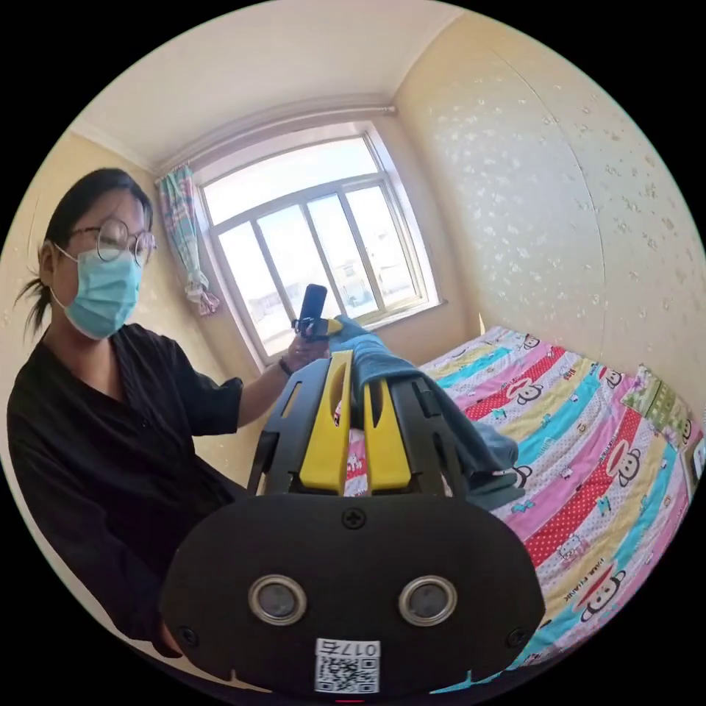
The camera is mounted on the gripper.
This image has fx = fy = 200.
Query: The spot at (532, 306) farther than the spot at (288, 456) by?
Result: 1048 mm.
Query: The spot at (349, 232) farther than the spot at (311, 476) by?
Result: 1675 mm.
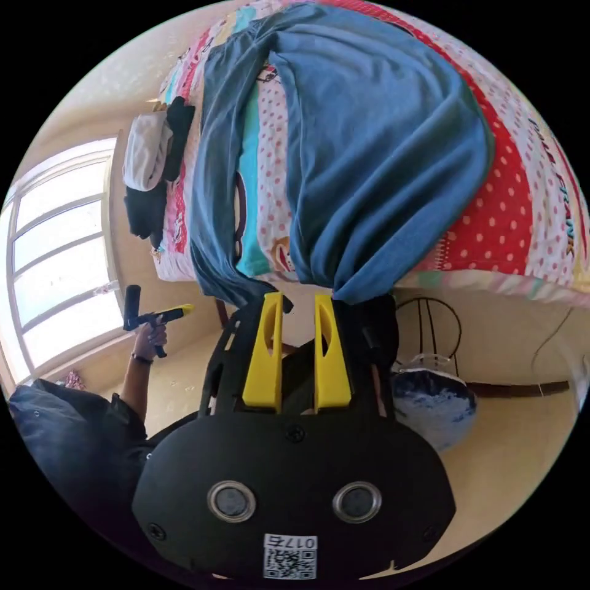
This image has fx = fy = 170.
Query: The spot at (158, 404) farther than the spot at (354, 401) by?
Result: 746 mm.
Query: The spot at (168, 301) farther than the spot at (254, 233) by?
Result: 1062 mm.
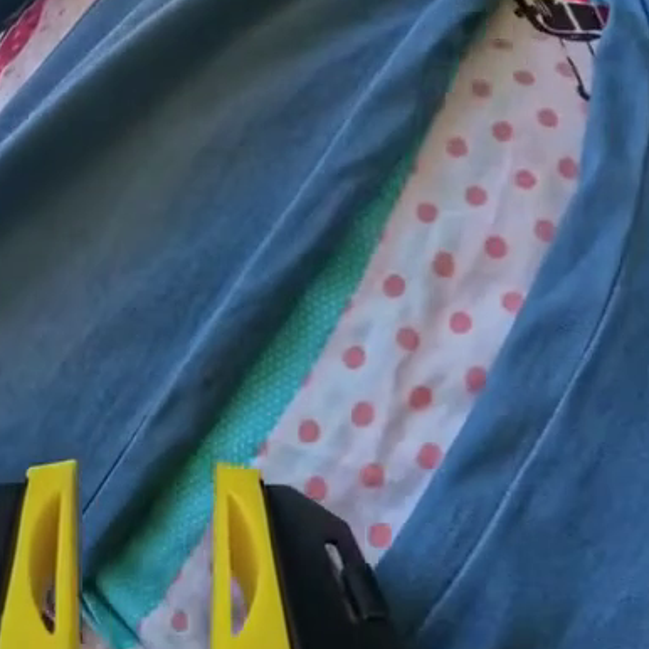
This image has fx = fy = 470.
Query: The spot at (140, 325) farther than the spot at (532, 397) by?
Result: 36 mm.
